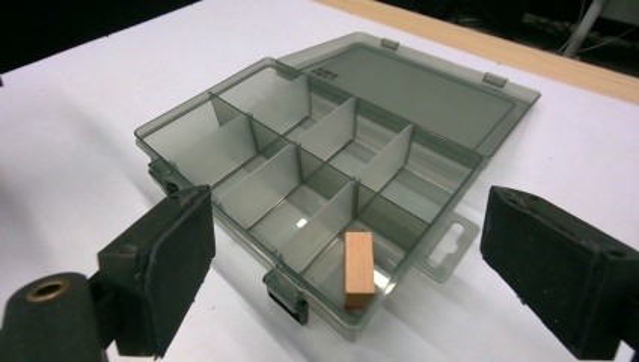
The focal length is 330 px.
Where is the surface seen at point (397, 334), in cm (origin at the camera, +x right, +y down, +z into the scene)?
(4.1, 8.1, 17.3)

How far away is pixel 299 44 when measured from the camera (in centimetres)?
38.2

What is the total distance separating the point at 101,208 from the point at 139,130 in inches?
2.55

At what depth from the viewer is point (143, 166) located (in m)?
0.262

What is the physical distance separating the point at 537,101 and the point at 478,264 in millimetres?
185

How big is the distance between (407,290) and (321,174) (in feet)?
0.282

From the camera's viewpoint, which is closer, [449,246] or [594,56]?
[449,246]

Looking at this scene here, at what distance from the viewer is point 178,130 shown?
25.1 centimetres

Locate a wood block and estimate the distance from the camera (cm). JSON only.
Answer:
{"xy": [359, 269], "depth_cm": 16.9}

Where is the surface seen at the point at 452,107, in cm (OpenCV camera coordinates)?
(11.8, -6.4, 28.8)

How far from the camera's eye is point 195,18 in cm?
44.1

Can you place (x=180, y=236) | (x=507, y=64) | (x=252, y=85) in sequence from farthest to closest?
(x=507, y=64) → (x=252, y=85) → (x=180, y=236)

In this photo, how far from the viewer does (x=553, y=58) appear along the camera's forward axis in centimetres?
37.2

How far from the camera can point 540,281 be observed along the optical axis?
7.3 cm

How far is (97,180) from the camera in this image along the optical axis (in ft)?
0.837

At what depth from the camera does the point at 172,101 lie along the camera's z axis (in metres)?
0.319

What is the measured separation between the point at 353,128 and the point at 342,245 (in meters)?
0.098

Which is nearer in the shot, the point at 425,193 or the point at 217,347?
the point at 217,347
